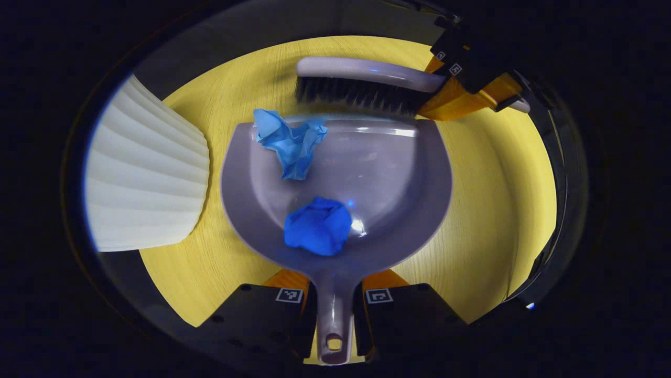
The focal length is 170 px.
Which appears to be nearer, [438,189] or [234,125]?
[438,189]

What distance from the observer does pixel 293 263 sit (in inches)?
4.27

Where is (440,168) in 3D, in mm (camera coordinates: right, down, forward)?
(93, -23, 126)

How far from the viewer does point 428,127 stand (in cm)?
13.7

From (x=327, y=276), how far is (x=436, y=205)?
0.105 m

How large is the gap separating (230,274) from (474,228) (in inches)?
11.85

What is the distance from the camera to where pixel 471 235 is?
15.0cm

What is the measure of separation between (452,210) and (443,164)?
0.074 metres

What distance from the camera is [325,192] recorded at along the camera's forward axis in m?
0.151

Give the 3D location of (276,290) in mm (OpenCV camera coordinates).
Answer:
(-32, 62, 74)

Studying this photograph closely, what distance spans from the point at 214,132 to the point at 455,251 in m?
0.354

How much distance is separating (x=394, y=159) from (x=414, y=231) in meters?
0.079

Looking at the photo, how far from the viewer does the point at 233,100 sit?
0.596ft

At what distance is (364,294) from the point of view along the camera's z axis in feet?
0.241

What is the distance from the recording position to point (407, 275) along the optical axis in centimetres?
14.6

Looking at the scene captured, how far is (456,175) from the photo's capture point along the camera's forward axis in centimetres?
16.4

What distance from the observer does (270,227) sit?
5.43 inches

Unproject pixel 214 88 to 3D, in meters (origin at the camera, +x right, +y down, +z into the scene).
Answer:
(-0.219, -0.213, 0.188)

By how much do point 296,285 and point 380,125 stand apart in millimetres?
168
